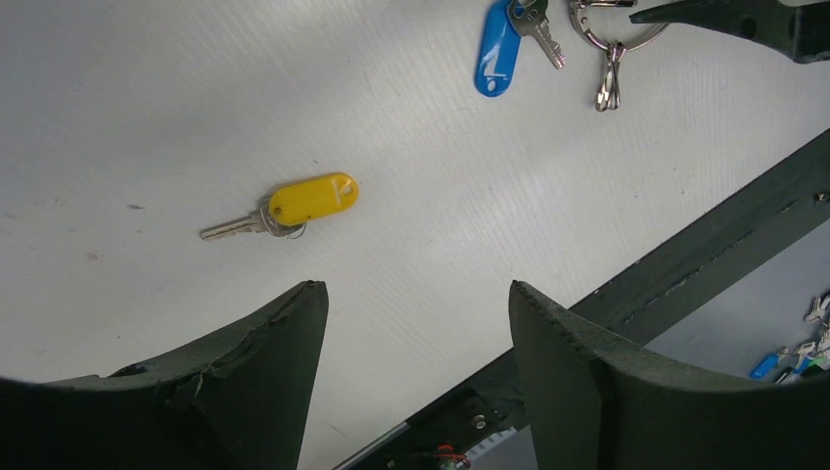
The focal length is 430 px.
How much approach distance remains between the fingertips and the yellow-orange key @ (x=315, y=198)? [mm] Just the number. 83
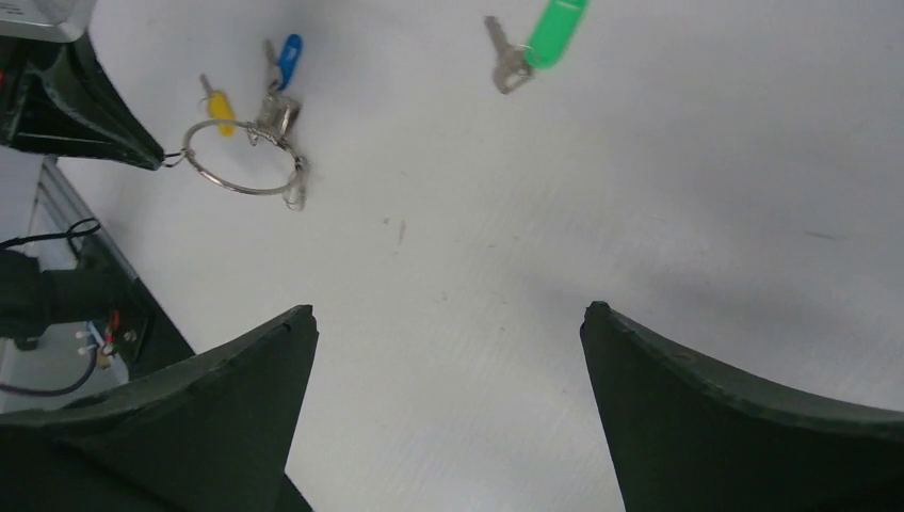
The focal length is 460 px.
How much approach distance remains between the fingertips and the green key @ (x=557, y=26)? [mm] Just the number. 183
